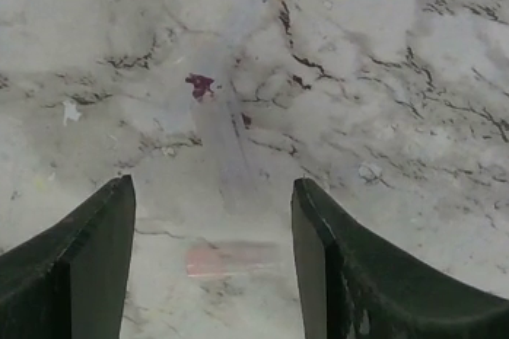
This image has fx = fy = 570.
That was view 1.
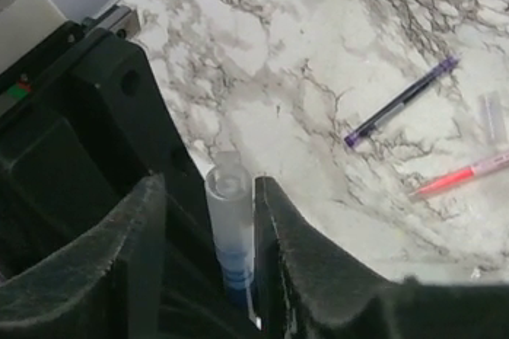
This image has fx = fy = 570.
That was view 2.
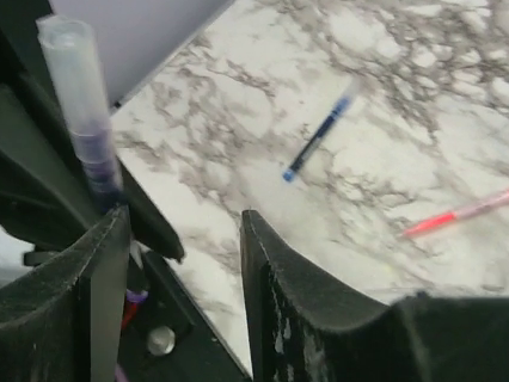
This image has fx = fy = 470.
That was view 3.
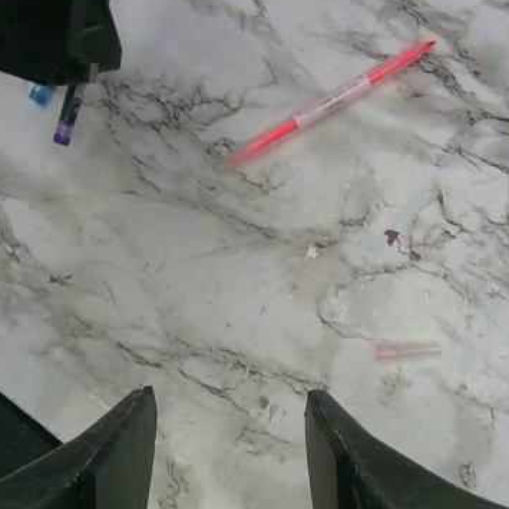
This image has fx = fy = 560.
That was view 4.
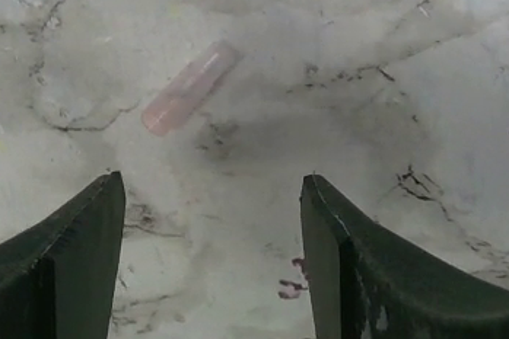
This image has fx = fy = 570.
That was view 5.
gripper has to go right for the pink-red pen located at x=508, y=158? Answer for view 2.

Yes

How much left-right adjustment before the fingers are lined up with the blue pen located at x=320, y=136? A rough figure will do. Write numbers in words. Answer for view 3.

Right by thirteen centimetres

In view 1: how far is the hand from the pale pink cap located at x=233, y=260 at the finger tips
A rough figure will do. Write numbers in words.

Seven centimetres

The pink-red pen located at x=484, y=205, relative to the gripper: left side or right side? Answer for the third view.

Right

